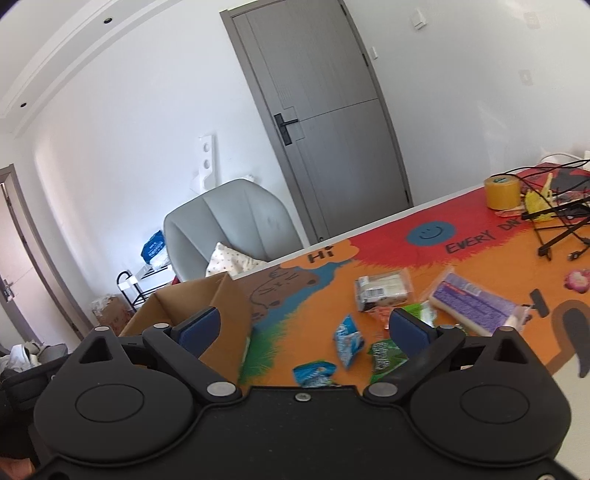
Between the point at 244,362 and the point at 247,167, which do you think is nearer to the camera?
the point at 244,362

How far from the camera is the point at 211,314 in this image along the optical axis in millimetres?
123

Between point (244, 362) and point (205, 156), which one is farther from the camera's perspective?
point (205, 156)

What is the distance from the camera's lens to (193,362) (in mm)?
67

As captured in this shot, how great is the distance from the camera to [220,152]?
183.3cm

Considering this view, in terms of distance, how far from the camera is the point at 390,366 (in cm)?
23.7

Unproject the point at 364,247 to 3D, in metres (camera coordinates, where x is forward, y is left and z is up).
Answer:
(0.523, -0.117, -0.007)

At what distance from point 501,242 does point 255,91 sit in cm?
181.7

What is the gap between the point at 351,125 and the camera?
1830 millimetres

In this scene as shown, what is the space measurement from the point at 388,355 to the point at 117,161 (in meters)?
2.32

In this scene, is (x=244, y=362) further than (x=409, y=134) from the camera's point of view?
No

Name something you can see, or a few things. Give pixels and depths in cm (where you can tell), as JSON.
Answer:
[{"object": "yellow tape roll", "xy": [502, 192], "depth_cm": 42.3}, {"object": "box", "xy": [221, 307]}, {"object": "green pack", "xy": [385, 355], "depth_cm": 24.3}, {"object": "clear biscuit pack", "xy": [384, 290]}, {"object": "purple pack", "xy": [476, 301], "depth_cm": 25.4}]

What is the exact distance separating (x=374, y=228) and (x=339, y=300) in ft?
0.78

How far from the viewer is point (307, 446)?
41 mm

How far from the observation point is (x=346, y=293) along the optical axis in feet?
1.35

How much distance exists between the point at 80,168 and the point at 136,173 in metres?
0.63

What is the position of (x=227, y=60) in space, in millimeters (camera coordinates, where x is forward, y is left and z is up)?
(1583, 537, 1297)

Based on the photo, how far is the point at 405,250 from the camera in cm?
45.7
